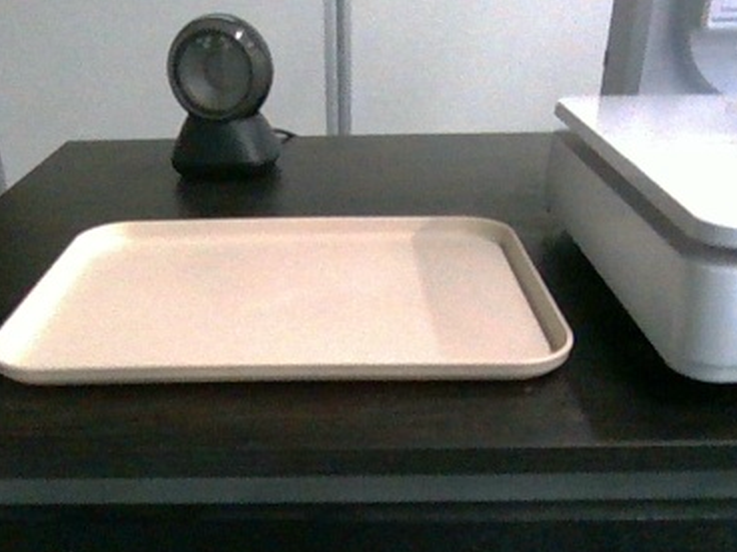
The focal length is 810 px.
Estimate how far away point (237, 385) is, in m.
0.405
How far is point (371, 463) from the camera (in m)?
0.356
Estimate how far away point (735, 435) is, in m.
0.354
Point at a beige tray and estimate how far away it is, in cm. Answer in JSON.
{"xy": [207, 301], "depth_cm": 49.3}
